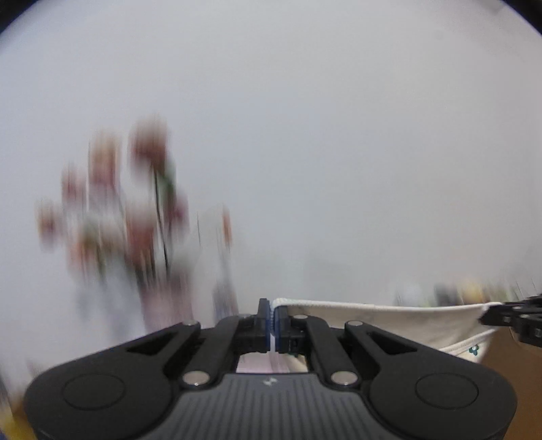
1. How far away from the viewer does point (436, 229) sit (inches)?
I'd estimate 28 in.
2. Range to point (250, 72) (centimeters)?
60 cm.
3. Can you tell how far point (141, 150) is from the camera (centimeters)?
It's 33 cm away.
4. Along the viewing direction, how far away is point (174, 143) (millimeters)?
611 mm, roughly.
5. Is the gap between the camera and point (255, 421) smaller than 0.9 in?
No.
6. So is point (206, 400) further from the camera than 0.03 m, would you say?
Yes.
